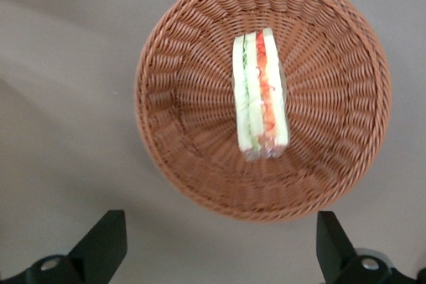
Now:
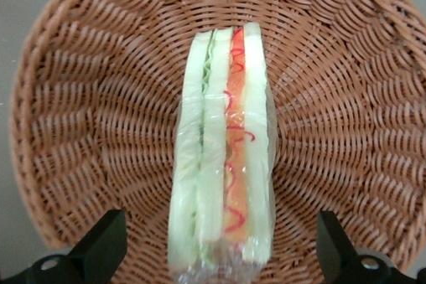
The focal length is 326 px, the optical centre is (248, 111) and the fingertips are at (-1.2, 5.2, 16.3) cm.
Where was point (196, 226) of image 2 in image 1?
[251, 131]
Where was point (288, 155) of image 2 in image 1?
[295, 105]
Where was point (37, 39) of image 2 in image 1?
[149, 50]
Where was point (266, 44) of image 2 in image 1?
[276, 39]
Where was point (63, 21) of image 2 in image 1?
[161, 38]
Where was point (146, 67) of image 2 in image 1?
[205, 60]
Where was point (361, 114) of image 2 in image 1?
[338, 76]
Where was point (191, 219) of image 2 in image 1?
[248, 128]
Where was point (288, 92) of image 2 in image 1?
[292, 66]
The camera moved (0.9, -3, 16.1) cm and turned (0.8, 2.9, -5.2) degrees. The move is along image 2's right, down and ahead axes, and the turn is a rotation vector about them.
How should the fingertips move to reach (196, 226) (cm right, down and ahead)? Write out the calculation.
Same point in image 1: (251, 131)
Lens distortion: small
Corrected for the turn = (251, 131) rotated by (-0.8, -2.9, 5.2) degrees = (232, 135)
Disparity in y = 135 − 226 = -91 px
Pixels from centre = 135 − 111 = 24 px
Depth = (focal length × move down − pixels from centre × move ahead) / disparity = (326 × (-3) − 24 × 16.1) / (-91) = (-978 − 386.4) / (-91) = -1364.4 / (-91) = 15.0 cm
Right of the camera = (x − centre x) × depth / focal length = (196 − 248) × 15.0 / 326 = -2.4 cm
Down from the camera = (y − centre y) × depth / focal length = (226 − 111) × 15.0 / 326 = 5.3 cm
From the fingertips = (right, down, depth) − fingertips = (-2.4, 5.3, 15.0) − (-1.2, 5.2, 16.3) = (-1.2, 0.1, -1.3) cm
Is that point where the fingertips would close? yes
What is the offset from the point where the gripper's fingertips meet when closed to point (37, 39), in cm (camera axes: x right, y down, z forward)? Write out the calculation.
Same point in image 1: (149, 50)
Lens distortion: small
Corrected for the turn = (149, 50) rotated by (-0.8, -2.9, 5.2) degrees = (137, 44)
Disparity in x = 137 − 37 = 100 px
Pixels from centre = 137 − 248 = -111 px
Depth = (focal length × move right − pixels from centre × move ahead) / disparity = (326 × 0.9 − (-111) × 16.1) / 100 = (293.4 − (-1787.1)) / 100 = 2080.5 / 100 = 20.8 cm
Right of the camera = (x − centre x) × depth / focal length = (37 − 248) × 20.8 / 326 = -13.5 cm
Down from the camera = (y − centre y) × depth / focal length = (39 − 111) × 20.8 / 326 = -4.6 cm
From the fingertips = (right, down, depth) − fingertips = (-13.5, -4.6, 20.8) − (-1.2, 5.2, 16.3) = (-12.3, -9.8, 4.5) cm
Is that point where the fingertips would close? no
